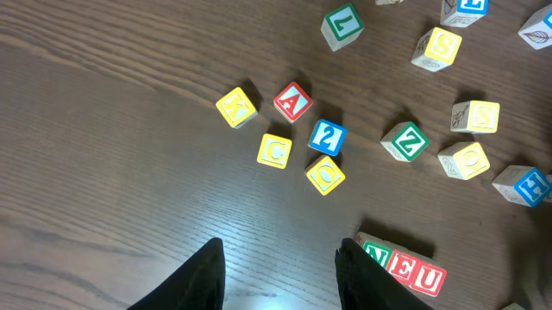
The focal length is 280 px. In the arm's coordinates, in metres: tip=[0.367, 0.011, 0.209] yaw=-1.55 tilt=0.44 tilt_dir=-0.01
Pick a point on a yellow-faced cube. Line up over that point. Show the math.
Yellow-faced cube: at (324, 175)
Spot straight below the gripper: (274, 183)
Gap right in the image ~ 0.051 m
Gap up in the image ~ 0.012 m
Image right, in the arm's axes = (cos(yaw), sin(yaw)) = (cos(-1.55), sin(-1.55)) = (0.021, -1.000)
Image up, in the arm's axes = (-sin(yaw), cos(yaw)) = (1.000, 0.021)
Move = gap right * image right + gap up * image up = 0.051 * (0.021, -1.000) + 0.012 * (1.000, 0.021) = (0.013, -0.051) m
New position = tip + move = (0.367, 0.011) + (0.013, -0.051) = (0.380, -0.040) m
Distance to move = sqrt(0.013**2 + (-0.051)**2) = 0.053 m
Lined up to begin with (within 0.02 m)? 0.053 >= 0.02, so no
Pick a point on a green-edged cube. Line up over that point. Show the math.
Green-edged cube: at (405, 142)
Spot straight below the gripper: (274, 183)
Gap right in the image ~ 0.131 m
Gap up in the image ~ 0.045 m
Image right, in the arm's axes = (cos(yaw), sin(yaw)) = (cos(-1.55), sin(-1.55)) = (0.021, -1.000)
Image up, in the arm's axes = (-sin(yaw), cos(yaw)) = (1.000, 0.021)
Move = gap right * image right + gap up * image up = 0.131 * (0.021, -1.000) + 0.045 * (1.000, 0.021) = (0.048, -0.130) m
New position = tip + move = (0.367, 0.011) + (0.048, -0.130) = (0.415, -0.119) m
Distance to move = sqrt(0.048**2 + (-0.130)**2) = 0.139 m
Lined up to begin with (within 0.02 m)? 0.139 >= 0.02, so no
